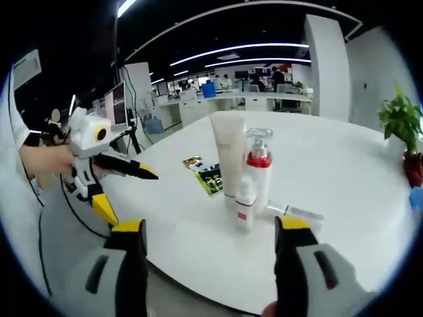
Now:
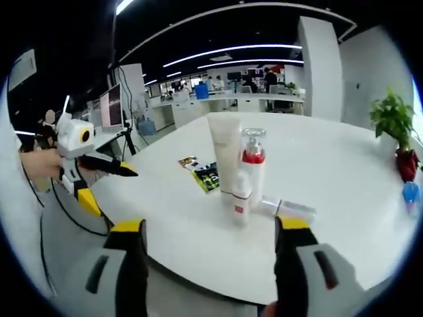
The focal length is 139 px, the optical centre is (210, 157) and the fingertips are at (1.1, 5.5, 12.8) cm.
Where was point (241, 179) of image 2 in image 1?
[245, 185]
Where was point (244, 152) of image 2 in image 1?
[249, 154]
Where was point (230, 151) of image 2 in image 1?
[235, 153]
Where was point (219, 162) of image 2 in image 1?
[222, 163]
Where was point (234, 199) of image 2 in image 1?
[237, 205]
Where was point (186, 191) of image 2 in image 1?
[189, 193]
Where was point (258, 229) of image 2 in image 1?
[263, 236]
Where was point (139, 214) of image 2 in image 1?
[143, 216]
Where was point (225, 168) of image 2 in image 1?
[229, 170]
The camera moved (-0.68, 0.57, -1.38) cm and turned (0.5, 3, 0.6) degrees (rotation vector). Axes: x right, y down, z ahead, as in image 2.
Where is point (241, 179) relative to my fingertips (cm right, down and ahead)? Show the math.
Same point in image 1: (245, 185)
Lens distortion: small
Without the rotation = (245, 185) rotated by (-0.5, -3, -0.6) degrees = (238, 186)
Parallax in y = 186 - 179 = 7 px, too small to triangulate
Depth by eye ~ 19.7 cm
Right of the camera = (x - centre x) * depth / focal length = (241 - 210) * 19.7 / 139 = 4.4 cm
Down from the camera = (y - centre y) * depth / focal length = (179 - 157) * 19.7 / 139 = 3.1 cm
Offset = (right, down, depth) - fingertips = (4.4, 3.1, 19.7) - (1.1, 5.5, 12.8) = (3.3, -2.4, 6.9) cm
Would the fingertips close on that exact spot? no
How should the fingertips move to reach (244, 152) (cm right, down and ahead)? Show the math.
Same point in image 1: (249, 154)
Lens distortion: small
Without the rotation = (249, 154) rotated by (-0.5, -3, -0.6) degrees = (241, 155)
Parallax in x = 241 - 244 = -3 px, too small to triangulate
Depth by eye ~ 22.6 cm
Right of the camera ~ 5.7 cm
Down from the camera ~ -0.9 cm
Offset = (right, down, depth) - fingertips = (5.7, -0.9, 22.6) - (1.1, 5.5, 12.8) = (4.6, -6.4, 9.8) cm
Would the fingertips close on that exact spot? no
